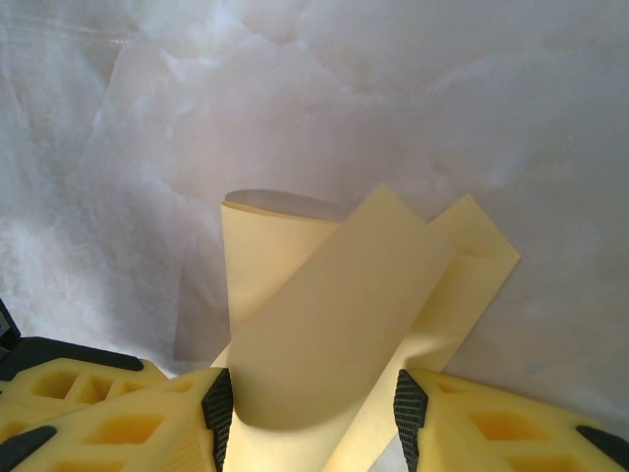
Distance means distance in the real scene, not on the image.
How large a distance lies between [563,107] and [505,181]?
0.014 m

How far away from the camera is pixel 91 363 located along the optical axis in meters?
0.129

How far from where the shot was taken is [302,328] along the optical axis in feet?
0.329

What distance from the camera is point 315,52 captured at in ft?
0.282

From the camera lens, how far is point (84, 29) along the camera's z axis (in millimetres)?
145

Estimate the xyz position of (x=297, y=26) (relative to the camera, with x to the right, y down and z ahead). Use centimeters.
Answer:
(-0.4, -4.9, 8.7)

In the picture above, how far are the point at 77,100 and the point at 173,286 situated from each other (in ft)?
0.297

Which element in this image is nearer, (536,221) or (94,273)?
(536,221)

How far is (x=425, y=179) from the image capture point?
0.078 metres

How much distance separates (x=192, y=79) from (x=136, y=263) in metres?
0.086

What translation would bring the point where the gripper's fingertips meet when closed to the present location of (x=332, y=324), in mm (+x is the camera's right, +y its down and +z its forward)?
(4, -15, 2)

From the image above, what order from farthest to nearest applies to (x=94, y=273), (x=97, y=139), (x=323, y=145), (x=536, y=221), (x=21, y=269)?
(x=21, y=269), (x=94, y=273), (x=97, y=139), (x=323, y=145), (x=536, y=221)

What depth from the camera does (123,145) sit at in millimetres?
147

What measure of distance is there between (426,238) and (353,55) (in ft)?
0.135

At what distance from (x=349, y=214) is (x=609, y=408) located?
0.200ft

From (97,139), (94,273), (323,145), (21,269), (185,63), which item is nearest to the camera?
(323,145)

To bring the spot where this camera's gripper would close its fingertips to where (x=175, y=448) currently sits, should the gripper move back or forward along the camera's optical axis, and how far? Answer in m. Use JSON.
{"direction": "back", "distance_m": 0.032}

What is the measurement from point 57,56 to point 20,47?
42mm

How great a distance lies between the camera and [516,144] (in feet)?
0.217

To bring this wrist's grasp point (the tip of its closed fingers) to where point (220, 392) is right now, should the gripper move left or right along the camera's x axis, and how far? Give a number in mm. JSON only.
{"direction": "left", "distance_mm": 22}

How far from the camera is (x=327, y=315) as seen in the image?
0.312 feet

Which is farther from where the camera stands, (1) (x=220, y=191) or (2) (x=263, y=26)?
(1) (x=220, y=191)

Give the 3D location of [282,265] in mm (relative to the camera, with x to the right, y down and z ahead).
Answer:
(-9, 7, 104)

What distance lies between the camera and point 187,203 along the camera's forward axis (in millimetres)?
130

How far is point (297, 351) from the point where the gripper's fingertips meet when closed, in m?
0.012

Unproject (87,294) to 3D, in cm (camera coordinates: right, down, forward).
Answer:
(-12.3, 2.9, 20.8)

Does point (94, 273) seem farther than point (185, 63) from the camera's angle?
Yes
